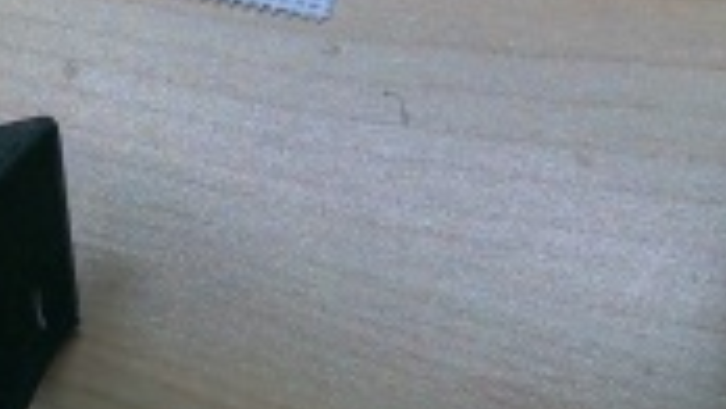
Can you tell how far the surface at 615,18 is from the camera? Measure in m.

0.117 meters

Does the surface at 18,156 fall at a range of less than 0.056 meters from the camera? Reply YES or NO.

NO

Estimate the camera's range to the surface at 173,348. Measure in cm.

10.2 centimeters

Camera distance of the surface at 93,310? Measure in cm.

10.4 centimeters

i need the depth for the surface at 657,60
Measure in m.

0.115 meters

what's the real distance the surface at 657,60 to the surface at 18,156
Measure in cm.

7.8 centimeters

